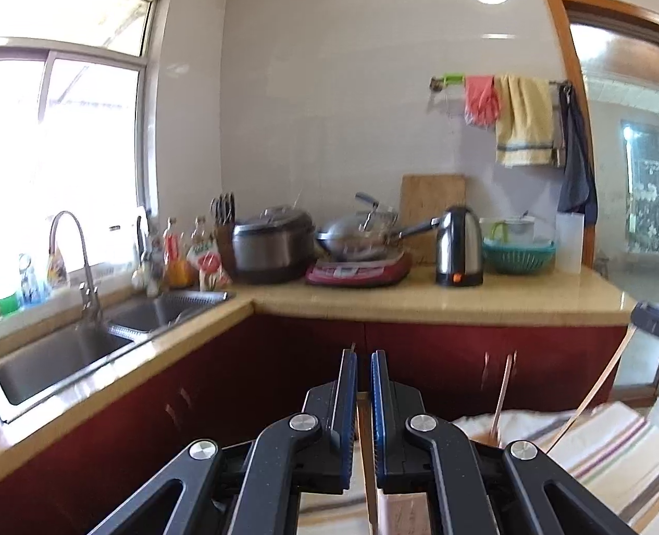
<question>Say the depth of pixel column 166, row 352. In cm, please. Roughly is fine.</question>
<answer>Maybe 63 cm.</answer>
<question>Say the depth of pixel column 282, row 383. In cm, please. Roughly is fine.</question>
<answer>Maybe 100 cm.</answer>
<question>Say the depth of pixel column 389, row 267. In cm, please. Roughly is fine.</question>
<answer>Maybe 95 cm.</answer>
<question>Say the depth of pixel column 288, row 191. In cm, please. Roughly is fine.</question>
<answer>Maybe 148 cm.</answer>
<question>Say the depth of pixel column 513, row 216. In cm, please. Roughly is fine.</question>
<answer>Maybe 110 cm.</answer>
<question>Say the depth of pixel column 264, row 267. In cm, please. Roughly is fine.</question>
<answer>Maybe 106 cm.</answer>
